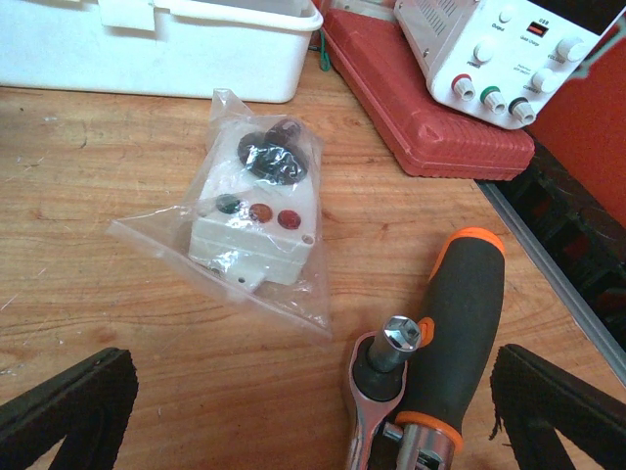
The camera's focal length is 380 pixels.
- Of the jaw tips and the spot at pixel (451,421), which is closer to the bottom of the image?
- The spot at pixel (451,421) is closer to the bottom edge than the jaw tips.
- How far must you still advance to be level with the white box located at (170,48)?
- Looks like 21.8 centimetres.
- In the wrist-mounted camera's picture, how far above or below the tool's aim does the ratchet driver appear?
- Moving 5.5 centimetres down aligns it.
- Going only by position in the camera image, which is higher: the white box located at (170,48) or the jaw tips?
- The white box located at (170,48) is higher in the camera image.
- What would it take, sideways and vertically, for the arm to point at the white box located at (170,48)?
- Roughly 10.1 centimetres to the left and 6.9 centimetres up.
